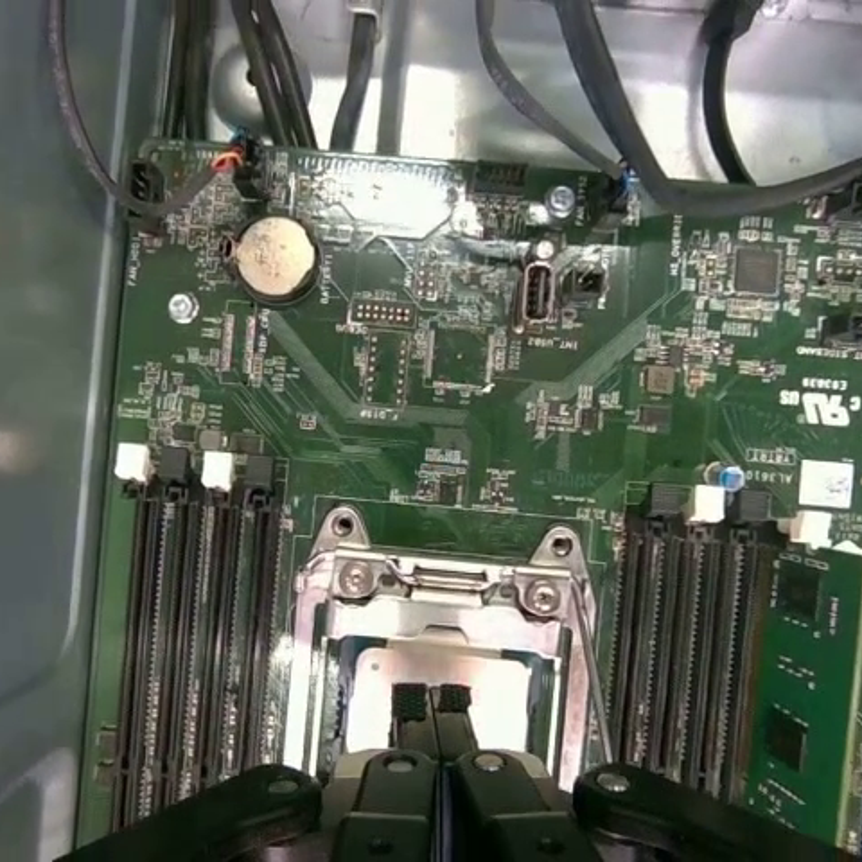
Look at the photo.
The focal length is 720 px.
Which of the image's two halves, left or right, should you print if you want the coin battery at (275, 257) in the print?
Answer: left
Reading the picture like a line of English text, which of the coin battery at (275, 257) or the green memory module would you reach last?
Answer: the green memory module
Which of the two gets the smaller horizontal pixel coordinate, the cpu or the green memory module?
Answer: the cpu
